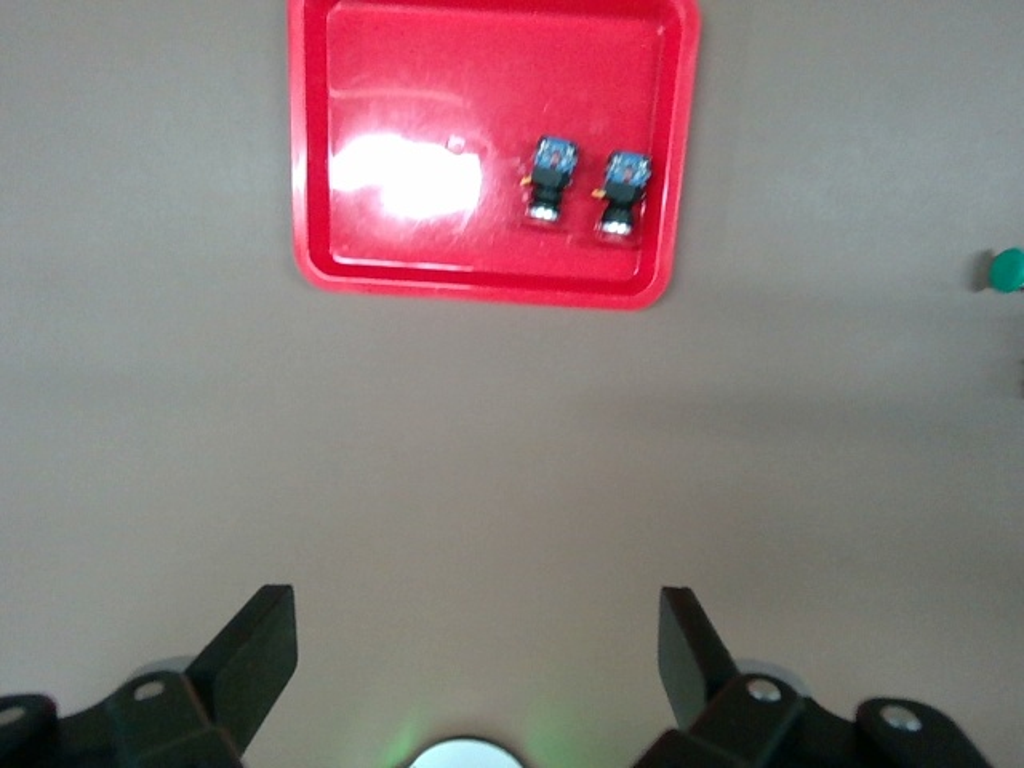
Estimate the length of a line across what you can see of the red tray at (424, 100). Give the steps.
Actual size ≈ 33.5 cm
Opposite edges: (293, 154), (684, 154)
Size in the image = 684 − 293 = 391 px
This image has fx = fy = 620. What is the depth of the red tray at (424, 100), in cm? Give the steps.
Depth = focal length × actual size / size in the image = 620 × 33.5 / 391 = 53.1 cm
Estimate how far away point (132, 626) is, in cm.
69.2
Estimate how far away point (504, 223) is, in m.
0.56
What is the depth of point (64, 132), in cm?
55.8
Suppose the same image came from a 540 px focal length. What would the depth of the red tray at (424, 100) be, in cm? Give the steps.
Depth = focal length × actual size / size in the image = 540 × 33.5 / 391 = 46.3 cm
